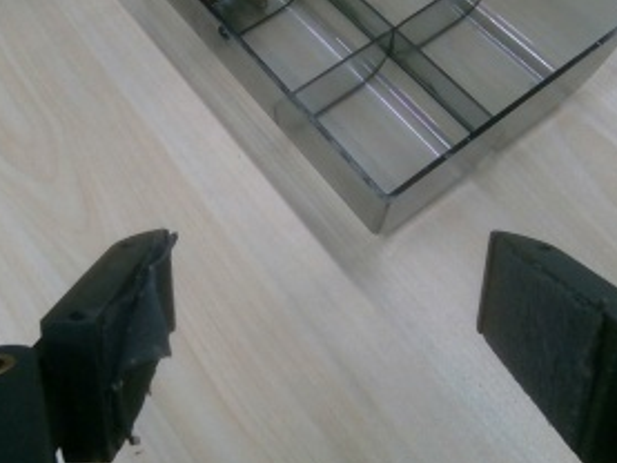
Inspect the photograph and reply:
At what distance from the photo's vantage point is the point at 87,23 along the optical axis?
0.23 m

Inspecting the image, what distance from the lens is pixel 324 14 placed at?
230 mm

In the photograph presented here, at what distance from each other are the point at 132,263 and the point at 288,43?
171 mm

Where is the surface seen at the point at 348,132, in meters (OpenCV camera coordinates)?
(0.017, -0.042, 0.207)

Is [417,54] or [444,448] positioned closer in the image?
[444,448]

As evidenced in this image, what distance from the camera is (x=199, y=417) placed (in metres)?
0.17

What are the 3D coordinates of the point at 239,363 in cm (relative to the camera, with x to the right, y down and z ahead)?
(-2.5, 4.8, 17.6)

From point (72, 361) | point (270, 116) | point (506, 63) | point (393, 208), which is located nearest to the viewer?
point (72, 361)

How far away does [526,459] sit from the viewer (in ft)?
0.54

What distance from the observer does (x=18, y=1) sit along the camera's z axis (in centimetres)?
23.8

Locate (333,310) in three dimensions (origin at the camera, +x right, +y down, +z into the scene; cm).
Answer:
(0.9, 3.0, 18.2)

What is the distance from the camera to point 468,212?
0.20m

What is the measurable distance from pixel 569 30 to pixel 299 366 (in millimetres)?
192

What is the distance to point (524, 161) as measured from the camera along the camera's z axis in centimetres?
20.3

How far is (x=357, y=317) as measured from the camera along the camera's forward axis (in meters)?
0.18

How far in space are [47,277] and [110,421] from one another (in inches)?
5.53

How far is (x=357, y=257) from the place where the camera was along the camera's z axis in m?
0.19

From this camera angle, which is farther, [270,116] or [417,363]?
[270,116]

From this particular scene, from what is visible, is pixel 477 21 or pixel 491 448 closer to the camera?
pixel 491 448

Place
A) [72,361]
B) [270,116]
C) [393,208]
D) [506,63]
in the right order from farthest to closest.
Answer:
1. [506,63]
2. [270,116]
3. [393,208]
4. [72,361]

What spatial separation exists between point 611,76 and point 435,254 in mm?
117

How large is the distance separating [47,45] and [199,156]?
102 mm

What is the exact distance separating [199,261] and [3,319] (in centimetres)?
7.9
